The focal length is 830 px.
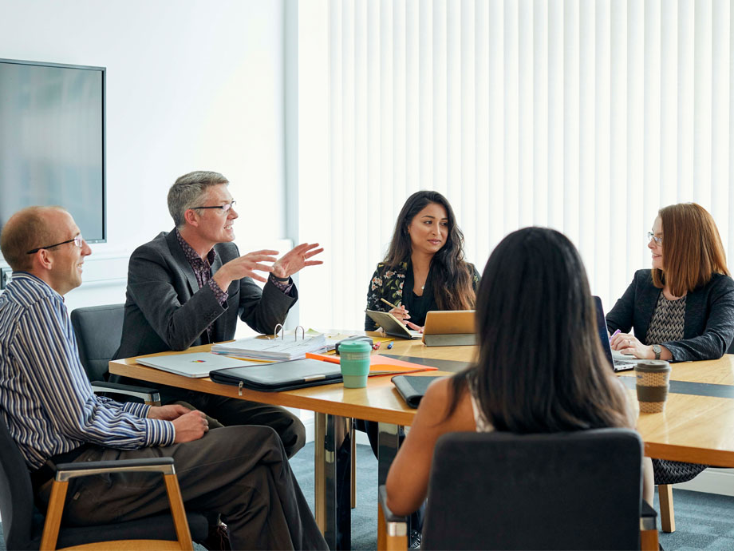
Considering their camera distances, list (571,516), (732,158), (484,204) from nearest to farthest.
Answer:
(571,516) < (732,158) < (484,204)

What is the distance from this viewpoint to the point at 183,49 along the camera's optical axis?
4118 millimetres

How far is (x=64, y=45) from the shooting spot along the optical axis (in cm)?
353

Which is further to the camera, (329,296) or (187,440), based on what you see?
(329,296)

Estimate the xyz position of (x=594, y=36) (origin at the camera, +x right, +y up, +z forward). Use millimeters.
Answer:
(1054, 1106, 3833)

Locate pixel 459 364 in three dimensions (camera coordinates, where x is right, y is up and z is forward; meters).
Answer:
(0.27, -0.26, 2.44)

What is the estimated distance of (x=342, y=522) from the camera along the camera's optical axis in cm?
243

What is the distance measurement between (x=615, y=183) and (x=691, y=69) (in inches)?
22.8

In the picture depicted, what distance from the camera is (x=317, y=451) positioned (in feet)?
7.90

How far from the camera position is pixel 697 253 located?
287cm

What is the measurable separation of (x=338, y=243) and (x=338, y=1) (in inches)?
54.0

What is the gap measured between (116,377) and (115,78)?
1537mm

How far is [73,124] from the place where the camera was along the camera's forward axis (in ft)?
11.6

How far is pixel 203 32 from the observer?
13.9 feet

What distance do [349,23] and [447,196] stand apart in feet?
3.85

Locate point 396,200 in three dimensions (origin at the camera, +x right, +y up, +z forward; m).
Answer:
(0.16, 0.41, 4.53)

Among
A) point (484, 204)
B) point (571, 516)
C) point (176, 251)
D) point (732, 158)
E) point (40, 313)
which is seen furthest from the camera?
point (484, 204)

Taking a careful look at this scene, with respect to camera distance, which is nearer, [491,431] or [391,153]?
[491,431]

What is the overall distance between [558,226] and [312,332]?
1566mm

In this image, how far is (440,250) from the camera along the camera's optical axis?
3.50 m

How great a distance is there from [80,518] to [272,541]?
0.46 meters

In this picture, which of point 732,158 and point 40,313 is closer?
point 40,313

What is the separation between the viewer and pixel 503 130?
412cm
